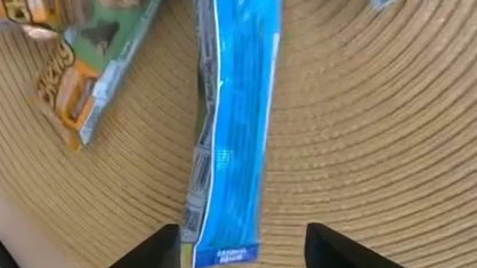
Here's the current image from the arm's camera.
What horizontal-and-vertical displacement aligns the gripper with the bright blue bar at pixel column 234, row 105?
A: 0.000 meters to the left and 0.031 meters up
B: 0.000 meters to the left and 0.031 meters down

A

